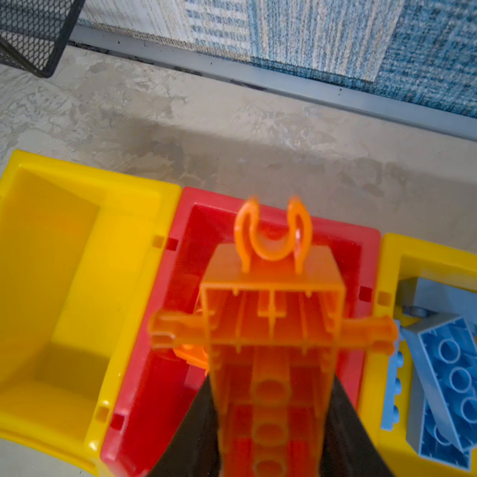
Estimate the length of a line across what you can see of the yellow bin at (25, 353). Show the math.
True size ≈ 17.6 cm
Opposite edges: (3, 437), (77, 165)
Apparent size = √((77 - 3)² + (437 - 165)²) = 282 px
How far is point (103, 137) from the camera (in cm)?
26.8
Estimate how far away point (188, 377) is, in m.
0.208
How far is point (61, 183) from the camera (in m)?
0.191
